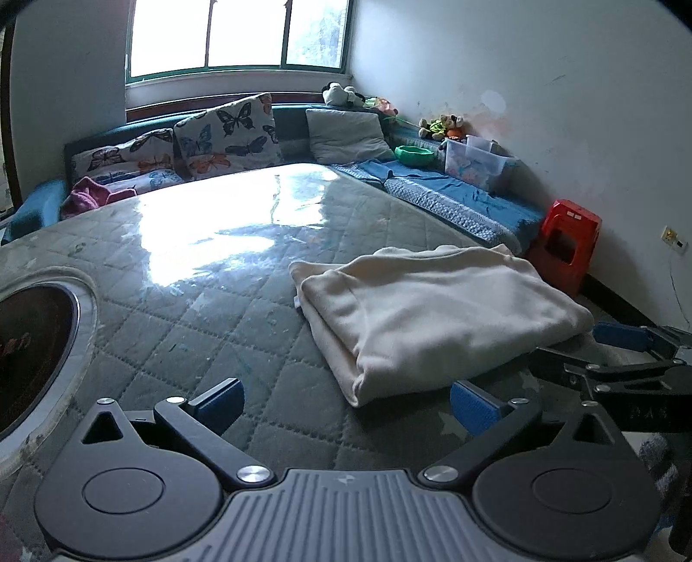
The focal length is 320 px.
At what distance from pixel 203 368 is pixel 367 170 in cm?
181.2

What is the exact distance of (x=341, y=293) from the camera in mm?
266

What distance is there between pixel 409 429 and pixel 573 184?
1.955 metres

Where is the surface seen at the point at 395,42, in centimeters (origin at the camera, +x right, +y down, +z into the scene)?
(39.7, -218.3, 199.2)

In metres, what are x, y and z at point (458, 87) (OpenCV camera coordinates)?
(0.784, -1.534, 1.790)

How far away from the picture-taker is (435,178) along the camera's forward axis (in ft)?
5.796

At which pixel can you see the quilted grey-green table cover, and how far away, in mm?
(195, 337), 232 mm

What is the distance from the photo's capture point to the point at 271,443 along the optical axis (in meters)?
0.174

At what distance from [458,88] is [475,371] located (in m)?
2.328

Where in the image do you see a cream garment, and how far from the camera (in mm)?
(433, 311), 249 mm

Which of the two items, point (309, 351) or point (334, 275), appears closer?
point (309, 351)

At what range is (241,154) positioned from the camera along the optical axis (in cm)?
161.7

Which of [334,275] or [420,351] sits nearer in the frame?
[420,351]

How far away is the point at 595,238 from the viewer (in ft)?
4.221

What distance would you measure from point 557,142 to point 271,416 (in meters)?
2.057

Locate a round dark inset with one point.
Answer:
[30,355]

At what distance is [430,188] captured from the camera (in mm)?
1605

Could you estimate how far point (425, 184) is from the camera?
5.348 feet

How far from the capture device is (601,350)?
0.262 metres

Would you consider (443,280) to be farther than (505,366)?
Yes
